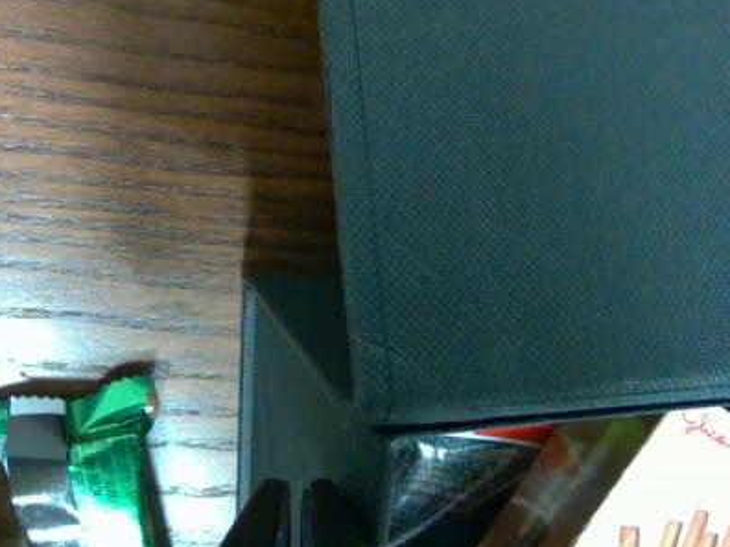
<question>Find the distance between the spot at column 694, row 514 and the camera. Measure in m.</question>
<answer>The camera is separated from the spot at column 694, row 514 by 0.130 m.</answer>
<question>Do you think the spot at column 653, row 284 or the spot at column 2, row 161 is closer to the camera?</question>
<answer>Of the spot at column 653, row 284 and the spot at column 2, row 161, nearest the camera position is the spot at column 653, row 284.</answer>
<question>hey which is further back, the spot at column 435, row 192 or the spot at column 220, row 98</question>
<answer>Of the spot at column 435, row 192 and the spot at column 220, row 98, the more distant from the viewpoint is the spot at column 220, row 98.</answer>
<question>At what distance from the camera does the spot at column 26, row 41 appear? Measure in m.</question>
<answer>The spot at column 26, row 41 appears at a camera distance of 0.118 m.</answer>
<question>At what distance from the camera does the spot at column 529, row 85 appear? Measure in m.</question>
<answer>The range from the camera to the spot at column 529, row 85 is 0.091 m.</answer>
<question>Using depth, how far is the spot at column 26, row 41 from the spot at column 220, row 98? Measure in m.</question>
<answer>A string stretched from the spot at column 26, row 41 to the spot at column 220, row 98 would measure 0.042 m.</answer>
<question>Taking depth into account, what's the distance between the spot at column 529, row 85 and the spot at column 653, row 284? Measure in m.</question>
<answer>Straight-line distance, the spot at column 529, row 85 to the spot at column 653, row 284: 0.034 m.</answer>
